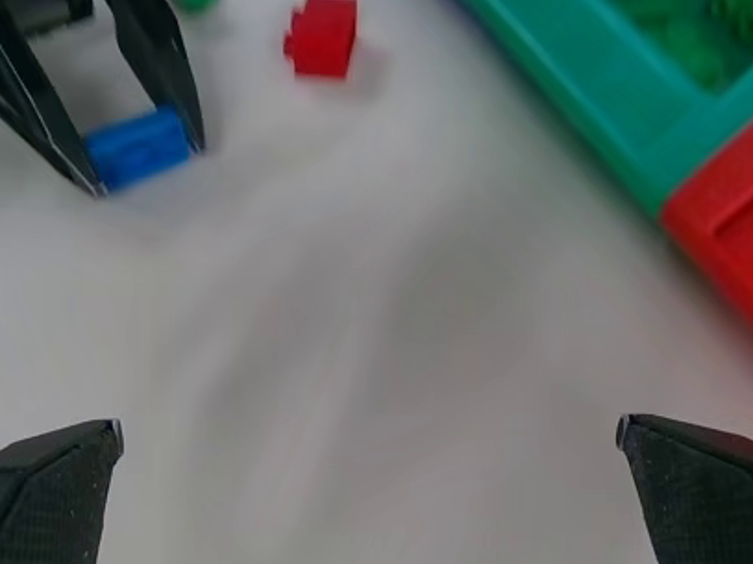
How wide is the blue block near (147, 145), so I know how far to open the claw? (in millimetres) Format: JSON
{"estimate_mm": 18}
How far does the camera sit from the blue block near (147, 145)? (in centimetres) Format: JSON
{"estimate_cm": 22.4}
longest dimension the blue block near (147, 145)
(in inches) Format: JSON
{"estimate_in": 1.2}
